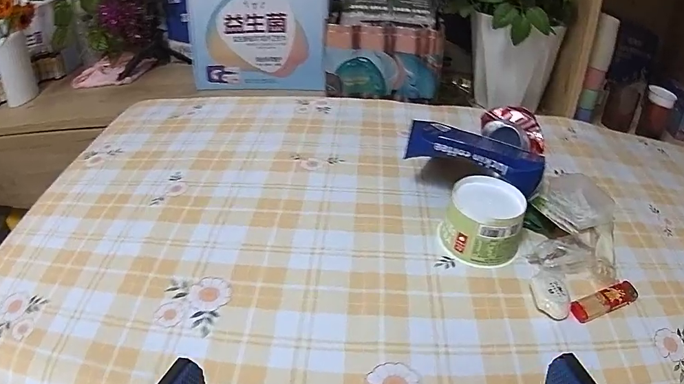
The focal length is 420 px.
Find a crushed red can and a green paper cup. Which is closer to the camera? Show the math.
Crushed red can: at (514, 126), depth ≈ 51.1 cm
Green paper cup: at (484, 222), depth ≈ 36.5 cm
Compare the depths: 36.5 < 51.1
Answer: green paper cup
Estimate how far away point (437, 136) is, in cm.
43.3
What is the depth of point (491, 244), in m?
0.376
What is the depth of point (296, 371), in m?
0.293
